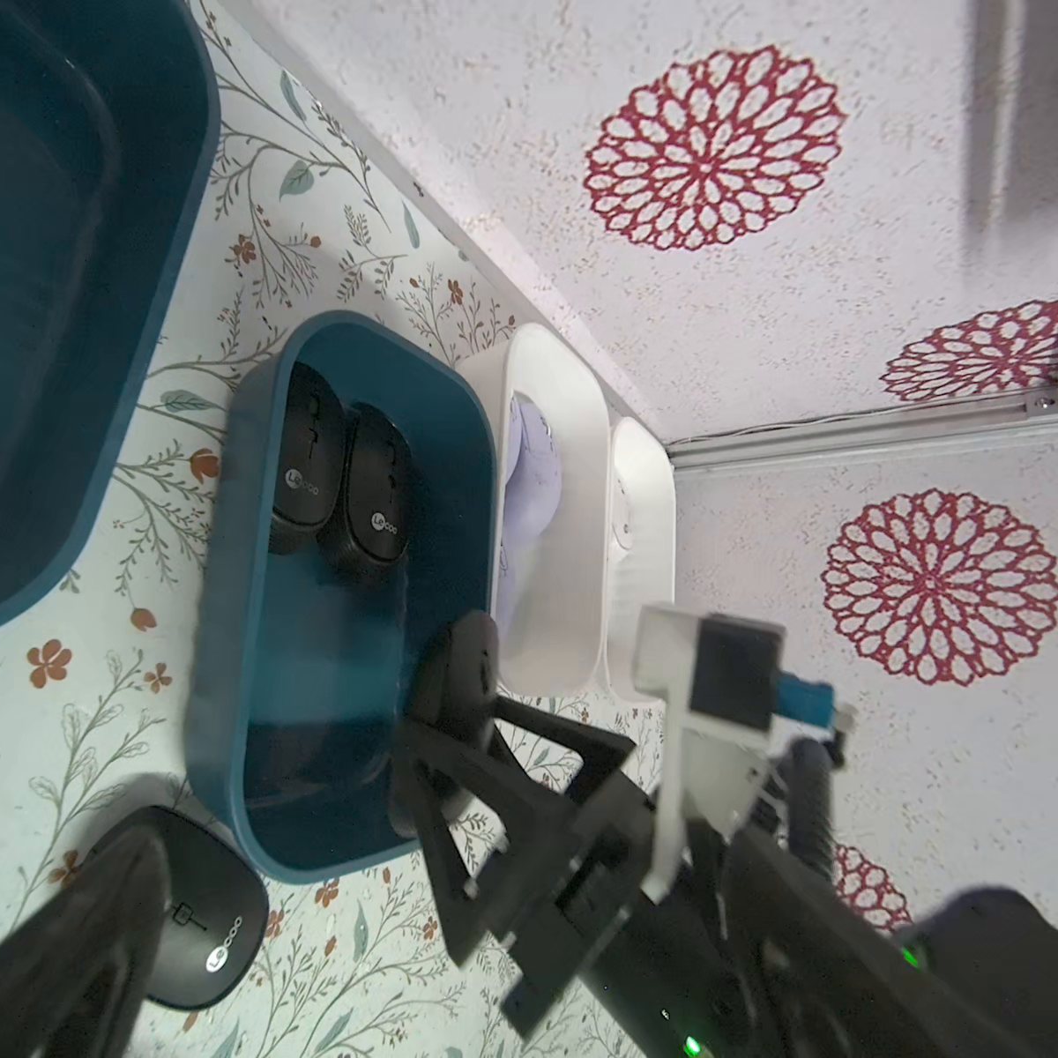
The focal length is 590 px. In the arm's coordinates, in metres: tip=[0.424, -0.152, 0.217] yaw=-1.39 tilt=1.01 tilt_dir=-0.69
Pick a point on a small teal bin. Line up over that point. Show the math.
Small teal bin: at (309, 651)
Spot straight below the gripper: (28, 703)
Offset right in the picture ≈ 0.130 m
Offset up in the picture ≈ 0.010 m
Picture right, in the arm's axes = (cos(yaw), sin(yaw)) = (cos(-1.39), sin(-1.39)) = (0.180, -0.984)
Picture up, in the arm's axes = (-sin(yaw), cos(yaw)) = (0.984, 0.180)
Move = offset right × picture right + offset up × picture up = 0.130 × (0.180, -0.984) + 0.010 × (0.984, 0.180) = (0.033, -0.126) m
New position = tip + move = (0.424, -0.152) + (0.033, -0.126) = (0.457, -0.278) m
Distance to move = √(0.033² + (-0.126)²) = 0.130 m
Lined up before moving (within 0.02 m)? 0.130 ≥ 0.02, so no
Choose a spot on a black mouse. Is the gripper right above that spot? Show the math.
Black mouse: at (314, 420)
Spot straight below the gripper: (28, 703)
Offset right in the picture ≈ 0.114 m
Offset up in the picture ≈ 0.125 m
Picture right, in the arm's axes = (cos(yaw), sin(yaw)) = (cos(-1.39), sin(-1.39)) = (0.180, -0.984)
Picture up, in the arm's axes = (-sin(yaw), cos(yaw)) = (0.984, 0.180)
Move = offset right × picture right + offset up × picture up = 0.114 × (0.180, -0.984) + 0.125 × (0.984, 0.180) = (0.144, -0.090) m
New position = tip + move = (0.424, -0.152) + (0.144, -0.090) = (0.568, -0.242) m
Distance to move = √(0.144² + (-0.090)²) = 0.170 m
Lined up (within 0.02 m)? 0.170 ≥ 0.02, so no
